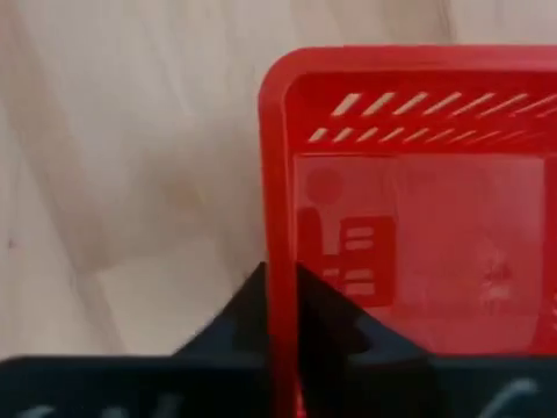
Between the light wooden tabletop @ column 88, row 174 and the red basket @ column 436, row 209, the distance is 4.4in.
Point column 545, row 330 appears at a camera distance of 5.4in.
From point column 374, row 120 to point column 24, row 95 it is 4.0in.
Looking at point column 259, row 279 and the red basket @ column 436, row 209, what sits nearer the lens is point column 259, row 279.
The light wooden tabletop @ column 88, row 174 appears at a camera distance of 4.4in.
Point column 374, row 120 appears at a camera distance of 3.9in.
